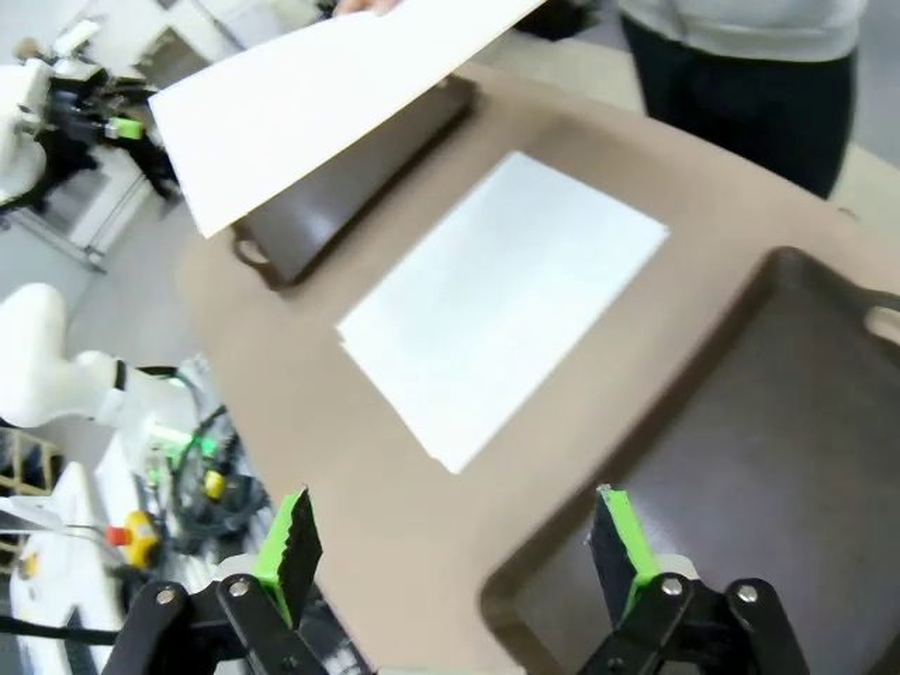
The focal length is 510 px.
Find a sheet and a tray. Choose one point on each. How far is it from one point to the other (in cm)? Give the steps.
Sheet: at (457, 336), depth ≈ 49.5 cm
Tray: at (761, 471), depth ≈ 31.8 cm
Difference across the image ≈ 24.4 cm
Depth difference = 49.5 − 31.8 = 17.7 cm
Distance = √(difference across the image² + depth difference²) = √(24.4² + 17.7²) = 30.1 cm
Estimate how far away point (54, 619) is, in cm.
78.7
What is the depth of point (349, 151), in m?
0.72
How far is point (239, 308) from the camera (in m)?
0.69
